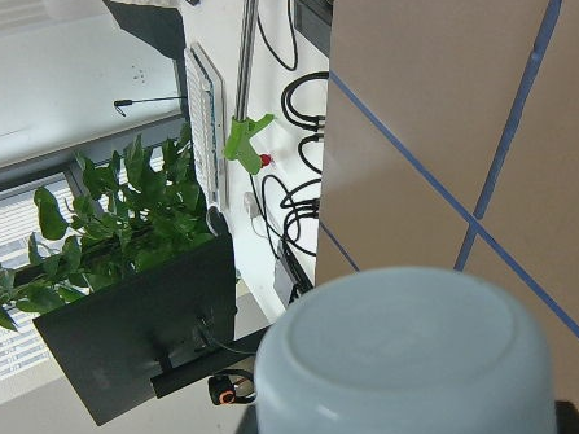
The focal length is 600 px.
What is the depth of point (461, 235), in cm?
53.7
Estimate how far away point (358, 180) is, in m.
0.672
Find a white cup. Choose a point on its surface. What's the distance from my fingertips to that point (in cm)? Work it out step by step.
Where the fingertips would meet: pixel (407, 429), depth ≈ 16.0 cm
White cup: pixel (404, 400), depth ≈ 10.0 cm
Ahead = object depth − fingertip depth = 10.0 − 16.0 = -6.0 cm
Right of the fingertips ≈ -0.5 cm
Down from the fingertips ≈ -2.6 cm
Distance = √(ahead² + right² + down²) = √((-6.0)² + (-0.5)² + (-2.6)²) = 6.6 cm
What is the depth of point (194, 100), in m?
1.283
